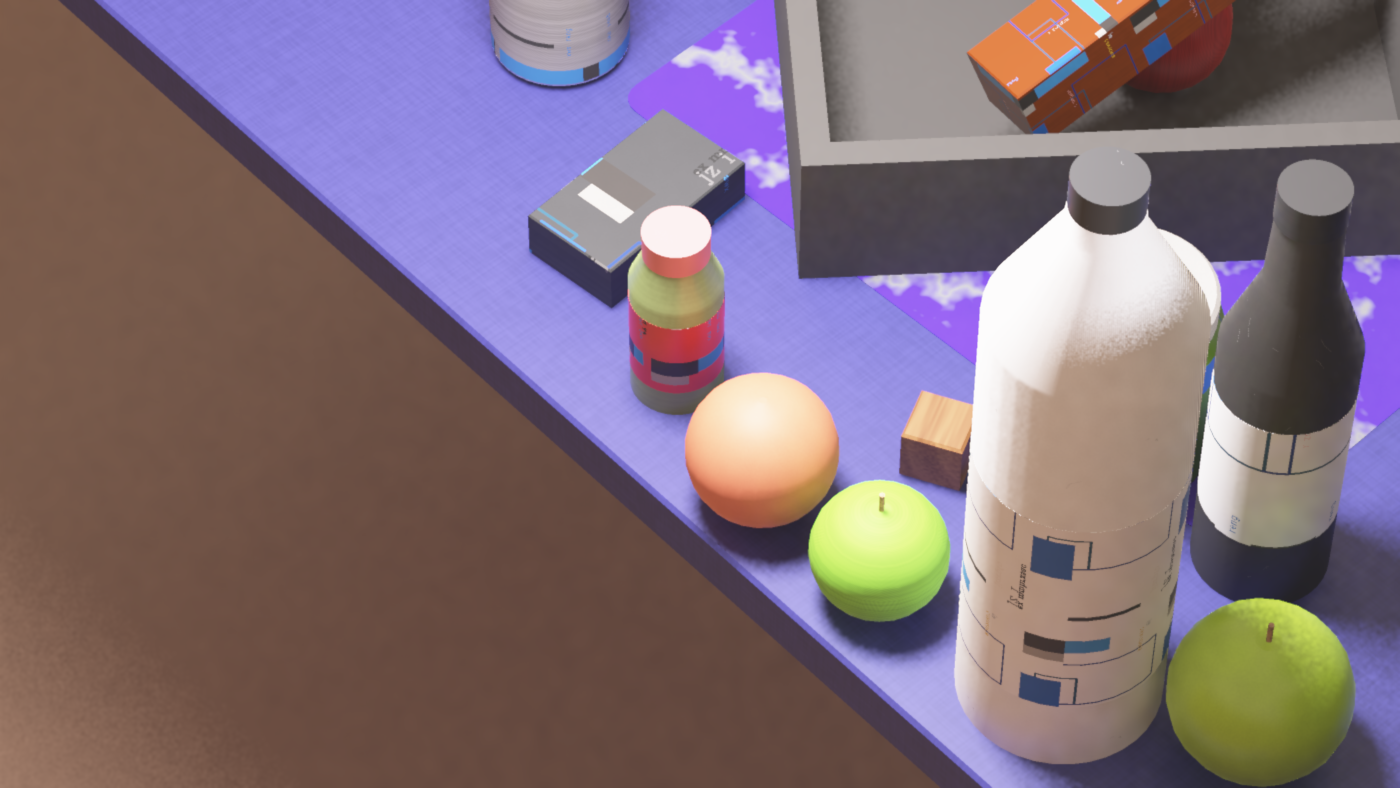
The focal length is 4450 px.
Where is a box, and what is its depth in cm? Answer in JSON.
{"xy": [625, 195], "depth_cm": 202.1}
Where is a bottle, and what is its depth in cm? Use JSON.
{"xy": [1282, 403], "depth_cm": 180.0}
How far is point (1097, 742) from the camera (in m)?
1.841
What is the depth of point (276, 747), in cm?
284.9
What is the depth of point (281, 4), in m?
2.137
